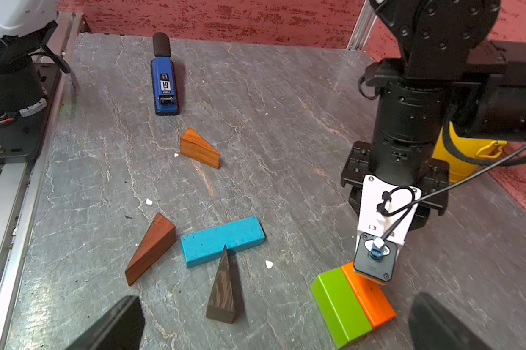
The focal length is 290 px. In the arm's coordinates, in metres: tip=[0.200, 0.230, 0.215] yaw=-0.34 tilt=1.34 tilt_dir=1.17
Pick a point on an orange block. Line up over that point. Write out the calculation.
Orange block: pixel (367, 291)
Spot straight below the gripper: below the image
Error right in the image ≈ 0.140 m
Error up in the image ≈ 0.100 m
Image right, in the arm's axes = (cos(yaw), sin(yaw)) = (cos(-0.34), sin(-0.34)) = (0.943, -0.333)
Image up, in the arm's axes = (-sin(yaw), cos(yaw)) = (0.333, 0.943)
Move = error right × image right + error up × image up = 0.140 × (0.943, -0.333) + 0.100 × (0.333, 0.943) = (0.165, 0.048) m
New position = tip + move = (0.200, 0.230) + (0.165, 0.048) = (0.365, 0.278) m
Length of the move = √(0.165² + 0.048²) = 0.172 m
Lined up before moving (within 0.02 m)? 0.172 ≥ 0.02, so no
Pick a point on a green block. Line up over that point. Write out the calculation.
Green block: pixel (348, 326)
Spot straight below the gripper: below the image
Error right in the image ≈ 0.113 m
Error up in the image ≈ 0.068 m
Image right, in the arm's axes = (cos(yaw), sin(yaw)) = (cos(-0.34), sin(-0.34)) = (0.943, -0.333)
Image up, in the arm's axes = (-sin(yaw), cos(yaw)) = (0.333, 0.943)
Move = error right × image right + error up × image up = 0.113 × (0.943, -0.333) + 0.068 × (0.333, 0.943) = (0.129, 0.026) m
New position = tip + move = (0.200, 0.230) + (0.129, 0.026) = (0.329, 0.256) m
Length of the move = √(0.129² + 0.026²) = 0.132 m
Lined up before moving (within 0.02 m)? 0.132 ≥ 0.02, so no
